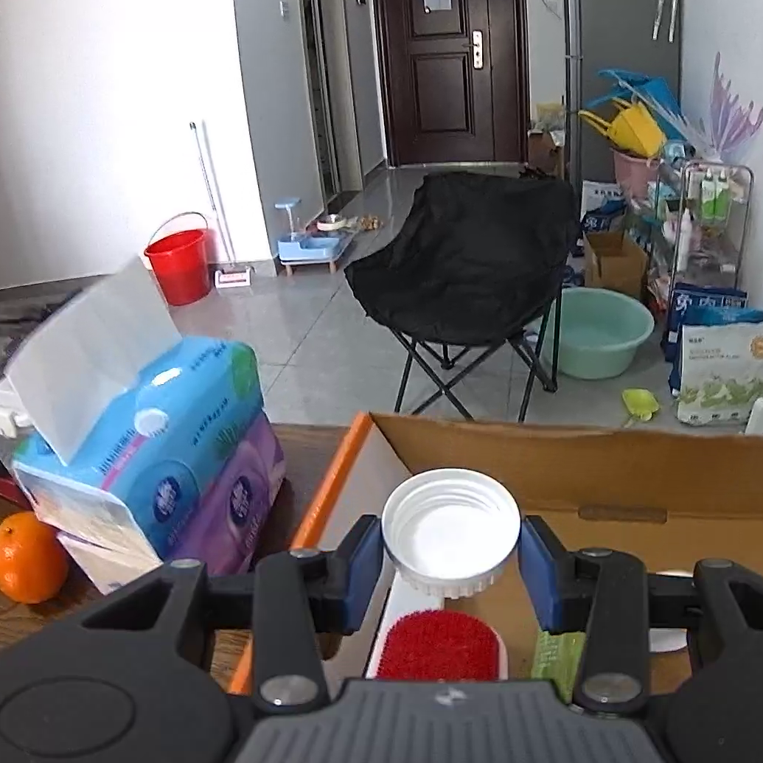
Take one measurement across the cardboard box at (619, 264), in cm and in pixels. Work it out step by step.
Real size ~ 23.2 cm
Endpoints: (585, 258), (645, 269)
Apparent size = sqrt((645 - 585)**2 + (269 - 258)**2) = 61 px
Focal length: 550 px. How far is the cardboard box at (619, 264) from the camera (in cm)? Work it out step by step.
Depth = focal length * real size / apparent size = 550 * 23.2 / 61 = 209.2 cm
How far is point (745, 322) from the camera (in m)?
1.506
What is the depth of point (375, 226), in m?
3.047
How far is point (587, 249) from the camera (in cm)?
212.0
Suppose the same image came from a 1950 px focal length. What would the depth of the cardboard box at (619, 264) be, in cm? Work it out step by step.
Depth = focal length * real size / apparent size = 1950 * 23.2 / 61 = 741.6 cm
